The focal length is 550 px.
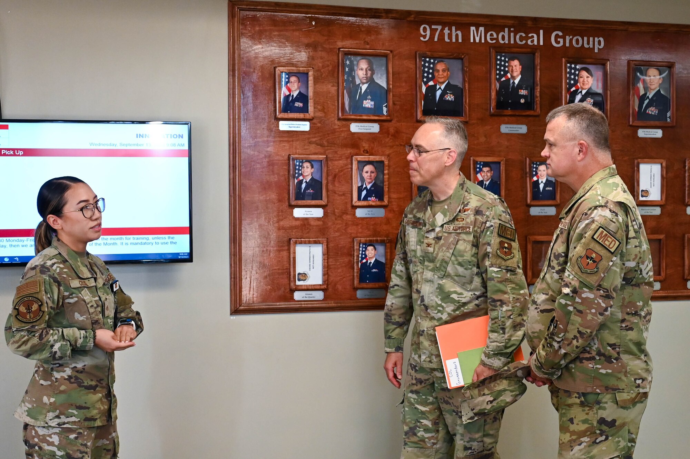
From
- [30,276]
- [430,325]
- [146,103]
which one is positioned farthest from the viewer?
[146,103]

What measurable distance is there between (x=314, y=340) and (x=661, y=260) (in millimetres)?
2031

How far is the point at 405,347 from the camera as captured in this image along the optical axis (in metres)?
2.95

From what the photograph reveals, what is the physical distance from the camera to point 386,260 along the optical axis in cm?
291

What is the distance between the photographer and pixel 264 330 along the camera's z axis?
2838mm

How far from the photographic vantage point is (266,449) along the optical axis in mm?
2846

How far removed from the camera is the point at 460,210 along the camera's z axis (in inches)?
90.9

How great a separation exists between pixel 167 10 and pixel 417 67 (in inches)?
51.4

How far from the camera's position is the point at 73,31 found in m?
2.66

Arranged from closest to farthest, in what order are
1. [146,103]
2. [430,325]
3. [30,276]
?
[30,276] < [430,325] < [146,103]

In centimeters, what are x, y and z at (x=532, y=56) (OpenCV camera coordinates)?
(103, -96, 302)

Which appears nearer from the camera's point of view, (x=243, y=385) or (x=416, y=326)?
(x=416, y=326)

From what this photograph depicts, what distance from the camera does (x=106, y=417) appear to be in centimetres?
198

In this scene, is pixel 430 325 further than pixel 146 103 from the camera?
No

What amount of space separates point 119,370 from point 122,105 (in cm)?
132

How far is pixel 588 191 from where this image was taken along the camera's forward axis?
190 cm

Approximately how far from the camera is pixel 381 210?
2.90m

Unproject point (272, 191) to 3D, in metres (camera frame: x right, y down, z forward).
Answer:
(-0.38, -0.19, 2.82)

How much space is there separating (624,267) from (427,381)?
0.92 m

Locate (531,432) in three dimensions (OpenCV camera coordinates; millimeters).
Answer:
(1043, 1133, 3055)

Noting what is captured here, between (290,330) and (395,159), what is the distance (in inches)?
41.7

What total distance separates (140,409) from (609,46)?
320 centimetres
